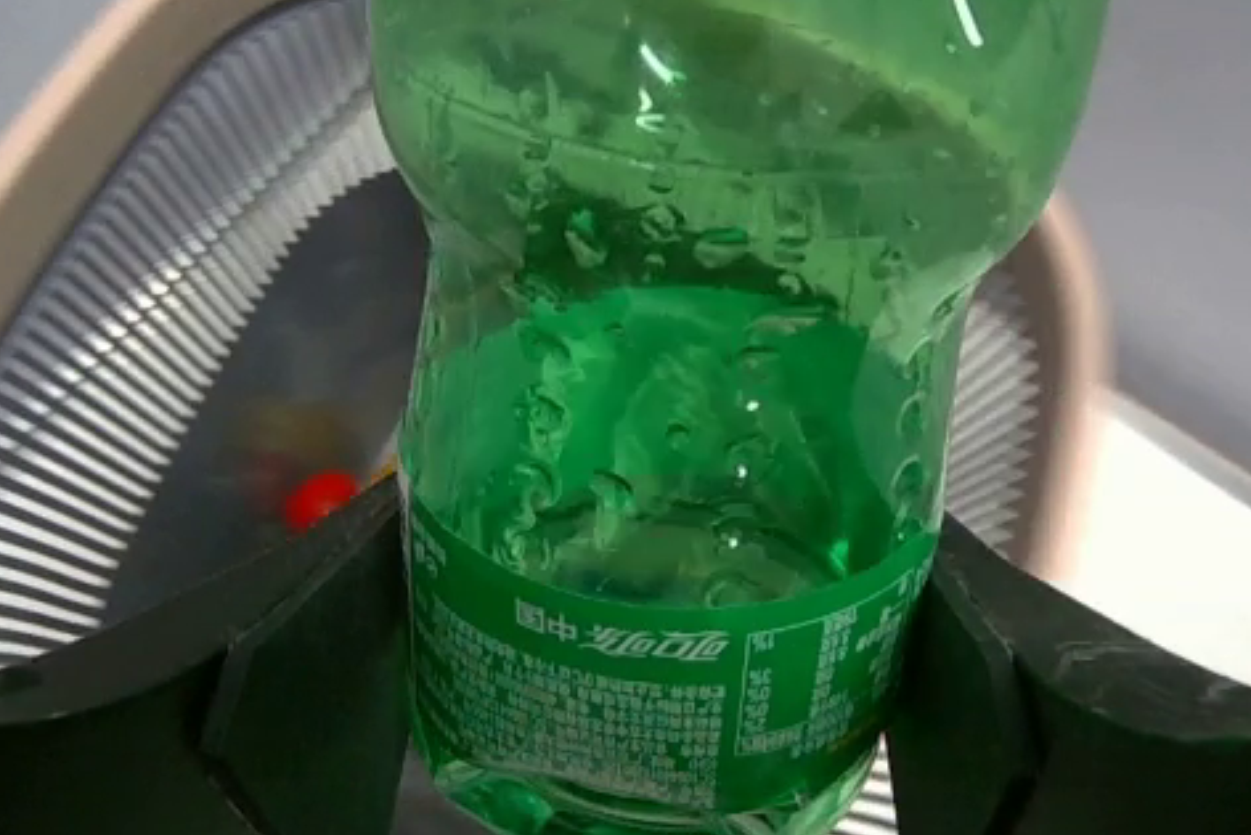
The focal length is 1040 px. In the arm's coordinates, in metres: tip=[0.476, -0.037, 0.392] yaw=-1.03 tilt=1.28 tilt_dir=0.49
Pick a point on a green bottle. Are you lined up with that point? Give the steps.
Green bottle: at (711, 266)
Where the gripper would land if lowered straight down: (652, 495)
Offset right in the image ≈ -0.002 m
Offset up in the image ≈ 0.008 m
Image right, in the arm's axes = (cos(yaw), sin(yaw)) = (cos(-1.03), sin(-1.03)) = (0.515, -0.857)
Image up, in the arm's axes = (-sin(yaw), cos(yaw)) = (0.857, 0.515)
Move = offset right · image right + offset up · image up = -0.002 · (0.515, -0.857) + 0.008 · (0.857, 0.515) = (0.006, 0.006) m
New position = tip + move = (0.476, -0.037) + (0.006, 0.006) = (0.482, -0.031) m
Length of the move = √(0.006² + 0.006²) = 0.008 m
Lined up (within 0.02 m)? 0.008 < 0.02, so yes
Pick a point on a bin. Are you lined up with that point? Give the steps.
Bin: at (25, 266)
Where the gripper would land if lowered straight down: (652, 495)
Offset right in the image ≈ -0.132 m
Offset up in the image ≈ 0.068 m
Image right, in the arm's axes = (cos(yaw), sin(yaw)) = (cos(-1.03), sin(-1.03)) = (0.515, -0.857)
Image up, in the arm's axes = (-sin(yaw), cos(yaw)) = (0.857, 0.515)
Move = offset right · image right + offset up · image up = -0.132 · (0.515, -0.857) + 0.068 · (0.857, 0.515) = (-0.010, 0.148) m
New position = tip + move = (0.476, -0.037) + (-0.010, 0.148) = (0.466, 0.111) m
Length of the move = √((-0.010)² + 0.148²) = 0.148 m
Lined up (within 0.02 m)? 0.148 ≥ 0.02, so no
